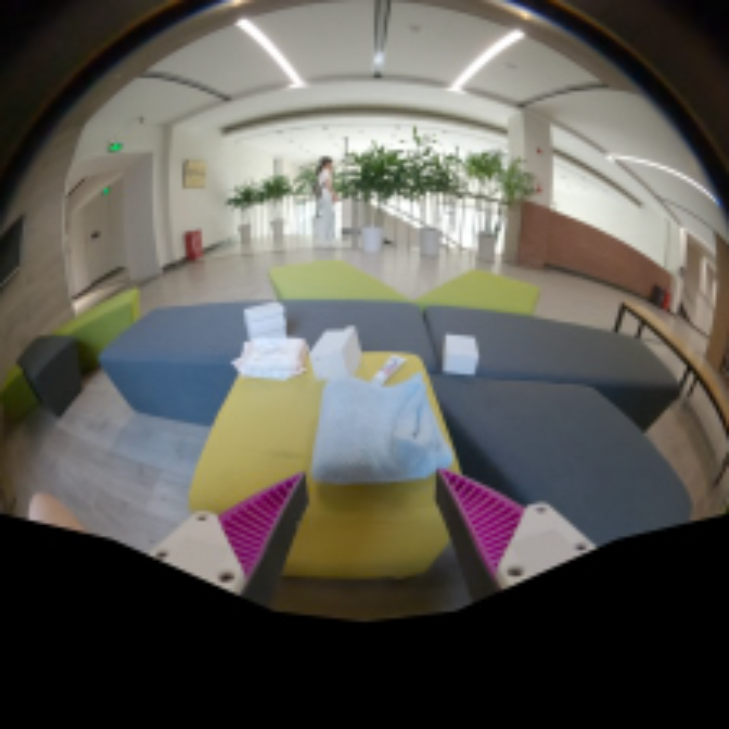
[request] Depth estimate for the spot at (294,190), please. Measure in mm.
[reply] about 5414 millimeters
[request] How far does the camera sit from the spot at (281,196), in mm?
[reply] about 5399 millimeters
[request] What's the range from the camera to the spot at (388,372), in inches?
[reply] about 22.7 inches
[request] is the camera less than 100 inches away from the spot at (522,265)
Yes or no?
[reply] no
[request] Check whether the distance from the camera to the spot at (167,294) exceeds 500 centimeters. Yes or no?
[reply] no
